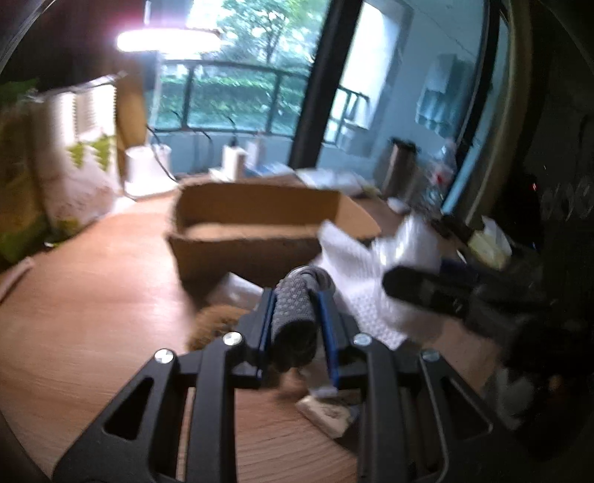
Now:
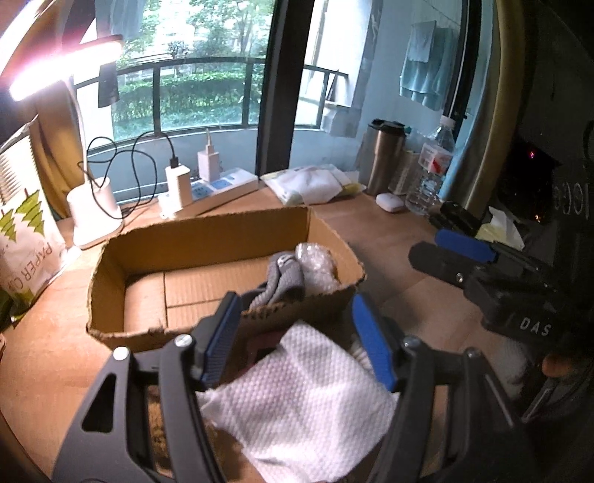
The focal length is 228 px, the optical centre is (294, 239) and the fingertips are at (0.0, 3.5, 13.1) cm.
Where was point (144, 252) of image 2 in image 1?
[208, 204]
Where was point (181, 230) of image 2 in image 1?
[245, 190]
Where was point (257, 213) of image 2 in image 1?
[304, 188]
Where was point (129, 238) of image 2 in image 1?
[201, 189]
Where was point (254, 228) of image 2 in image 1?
[299, 199]
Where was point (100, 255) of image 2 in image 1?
[179, 193]
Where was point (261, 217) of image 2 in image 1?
[306, 192]
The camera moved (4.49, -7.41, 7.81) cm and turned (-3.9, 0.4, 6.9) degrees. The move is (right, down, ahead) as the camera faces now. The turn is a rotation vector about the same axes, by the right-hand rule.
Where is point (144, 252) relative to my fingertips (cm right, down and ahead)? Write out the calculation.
Match in image 1: (208, 204)
Lens distortion: too large to triangulate
Depth by eye: about 22.7 cm
Right of the camera: about -17.8 cm
Down from the camera: about 1.5 cm
From the fingertips = (right, down, depth) - fingertips = (-17.8, 1.5, 22.7) - (0.0, 3.5, 13.1) = (-17.8, -2.0, 9.6) cm
Would closing now pinch that exact spot? no
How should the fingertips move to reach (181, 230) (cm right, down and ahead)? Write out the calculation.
Match in image 1: (245, 190)
Lens distortion: too large to triangulate
Depth by eye: about 23.7 cm
Right of the camera: about -12.9 cm
Down from the camera: about -1.1 cm
From the fingertips = (right, down, depth) - fingertips = (-12.9, -1.1, 23.7) - (0.0, 3.5, 13.1) = (-12.9, -4.6, 10.6) cm
Would closing now pinch that exact spot? no
